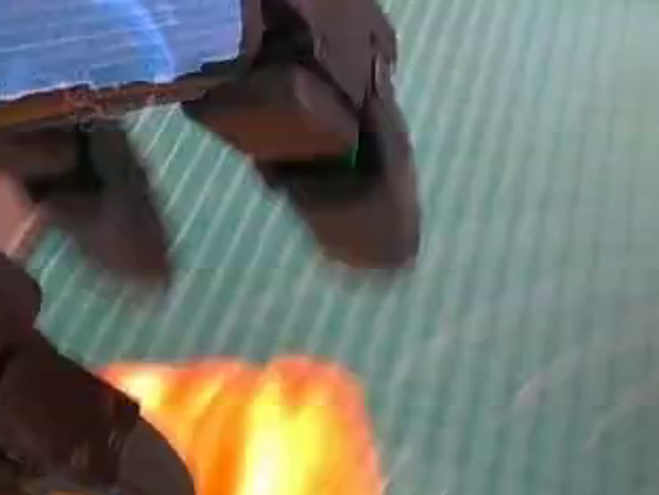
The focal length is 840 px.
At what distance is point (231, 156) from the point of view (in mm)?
324

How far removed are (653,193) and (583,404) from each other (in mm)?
94

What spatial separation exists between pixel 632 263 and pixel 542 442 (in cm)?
7.7

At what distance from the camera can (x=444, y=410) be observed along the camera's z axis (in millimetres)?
263

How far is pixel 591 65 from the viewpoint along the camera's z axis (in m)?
0.359

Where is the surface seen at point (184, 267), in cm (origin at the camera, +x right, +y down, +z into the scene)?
(-5.1, 0.7, 29.2)

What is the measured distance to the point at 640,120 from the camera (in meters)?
0.339

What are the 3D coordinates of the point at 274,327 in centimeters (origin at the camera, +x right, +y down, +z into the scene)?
(-1.9, 2.6, 27.9)

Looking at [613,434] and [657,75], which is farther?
[657,75]

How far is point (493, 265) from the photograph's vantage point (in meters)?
0.296

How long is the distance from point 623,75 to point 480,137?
0.072 m

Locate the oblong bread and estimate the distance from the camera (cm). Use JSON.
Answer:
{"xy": [274, 491], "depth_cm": 20.4}

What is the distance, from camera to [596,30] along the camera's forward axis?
1.223 feet

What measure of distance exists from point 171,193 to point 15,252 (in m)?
0.061

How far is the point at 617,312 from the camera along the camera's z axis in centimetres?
28.6

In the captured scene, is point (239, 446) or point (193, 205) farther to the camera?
point (193, 205)

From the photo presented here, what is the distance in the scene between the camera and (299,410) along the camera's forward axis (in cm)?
21.6
